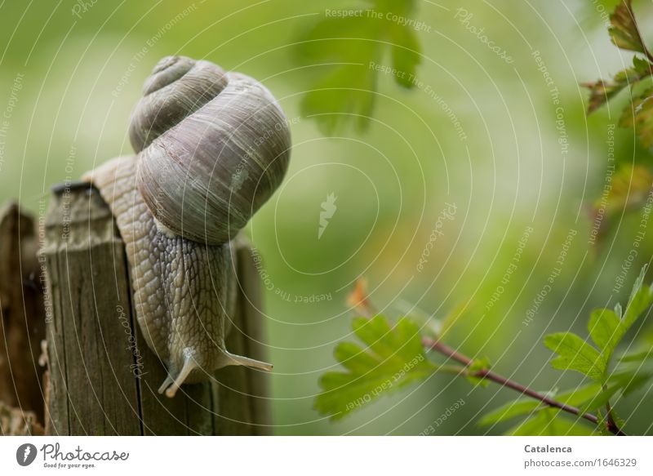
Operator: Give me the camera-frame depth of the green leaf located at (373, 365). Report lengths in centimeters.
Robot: I'd say 22.5 cm.
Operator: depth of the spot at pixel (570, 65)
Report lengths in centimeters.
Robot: The depth is 29.8 cm.
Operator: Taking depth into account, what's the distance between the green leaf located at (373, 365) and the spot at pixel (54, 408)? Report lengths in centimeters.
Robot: Somewhere around 8.3 cm.
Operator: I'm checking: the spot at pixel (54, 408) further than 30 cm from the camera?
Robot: No
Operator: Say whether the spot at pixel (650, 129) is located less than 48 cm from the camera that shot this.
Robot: Yes
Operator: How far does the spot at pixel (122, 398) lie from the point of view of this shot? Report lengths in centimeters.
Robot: About 22.9 cm from the camera.
